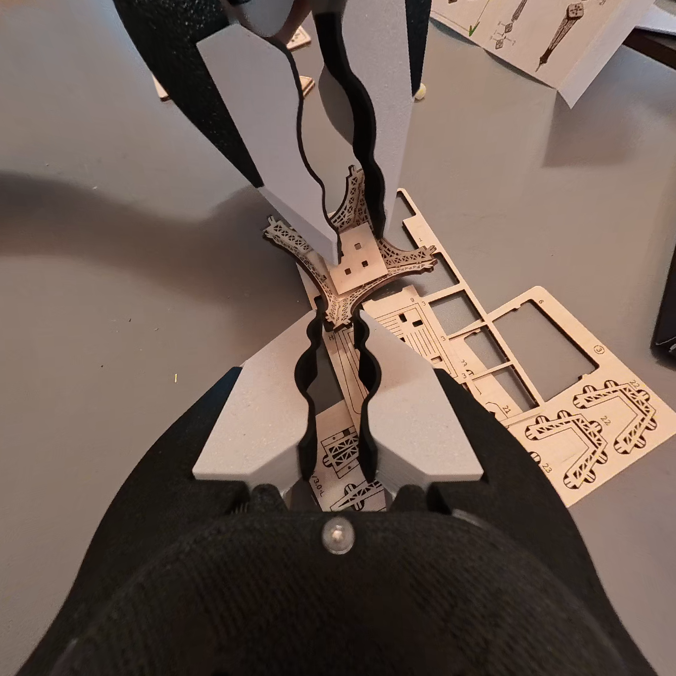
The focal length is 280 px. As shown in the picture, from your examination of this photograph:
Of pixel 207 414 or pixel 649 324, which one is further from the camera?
pixel 649 324

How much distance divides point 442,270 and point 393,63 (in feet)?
0.343

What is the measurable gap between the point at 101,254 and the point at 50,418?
121mm

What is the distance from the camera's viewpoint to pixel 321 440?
14.6cm

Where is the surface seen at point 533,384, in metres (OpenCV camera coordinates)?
(0.101, 0.024, 0.147)

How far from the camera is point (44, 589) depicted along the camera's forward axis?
13.6cm

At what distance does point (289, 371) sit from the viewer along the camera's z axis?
92 mm

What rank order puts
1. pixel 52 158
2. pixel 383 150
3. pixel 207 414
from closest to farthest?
pixel 207 414 → pixel 383 150 → pixel 52 158

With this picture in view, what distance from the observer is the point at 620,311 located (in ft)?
0.511

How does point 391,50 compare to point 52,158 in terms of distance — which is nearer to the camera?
point 391,50

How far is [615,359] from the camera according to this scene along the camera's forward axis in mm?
144

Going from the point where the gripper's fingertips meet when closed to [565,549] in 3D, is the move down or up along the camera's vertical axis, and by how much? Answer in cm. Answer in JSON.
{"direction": "down", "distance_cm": 5.3}

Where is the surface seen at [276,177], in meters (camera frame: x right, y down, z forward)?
(-0.024, -0.062, 0.110)

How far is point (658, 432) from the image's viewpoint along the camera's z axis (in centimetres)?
13.0

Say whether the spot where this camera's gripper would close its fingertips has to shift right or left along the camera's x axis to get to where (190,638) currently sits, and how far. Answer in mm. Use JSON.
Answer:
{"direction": "left", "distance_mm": 20}

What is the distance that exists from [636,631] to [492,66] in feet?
1.231

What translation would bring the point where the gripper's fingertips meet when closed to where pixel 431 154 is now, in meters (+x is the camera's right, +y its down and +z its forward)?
(0.071, -0.125, 0.063)

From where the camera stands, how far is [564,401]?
14.0cm

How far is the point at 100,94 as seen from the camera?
0.990 feet

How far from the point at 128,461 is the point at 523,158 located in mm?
320

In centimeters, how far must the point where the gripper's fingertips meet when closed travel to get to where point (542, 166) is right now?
18.5

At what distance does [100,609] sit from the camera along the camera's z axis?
0.044m

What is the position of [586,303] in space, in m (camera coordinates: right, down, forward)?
(0.140, -0.019, 0.160)

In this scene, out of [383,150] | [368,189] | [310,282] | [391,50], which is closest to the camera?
[391,50]

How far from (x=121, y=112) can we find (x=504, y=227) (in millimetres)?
373

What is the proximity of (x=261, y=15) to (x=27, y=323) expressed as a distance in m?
0.238

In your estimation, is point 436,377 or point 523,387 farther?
point 523,387
